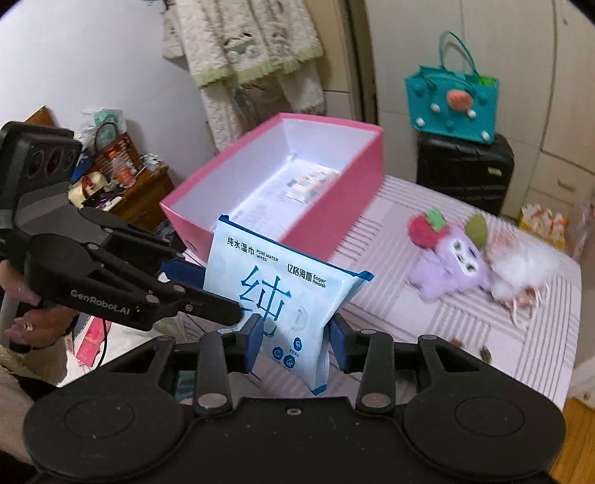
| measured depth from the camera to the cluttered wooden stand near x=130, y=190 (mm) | 981 |
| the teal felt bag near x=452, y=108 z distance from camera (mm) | 649 |
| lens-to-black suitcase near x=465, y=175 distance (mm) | 767 |
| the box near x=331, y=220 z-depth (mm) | 333 |
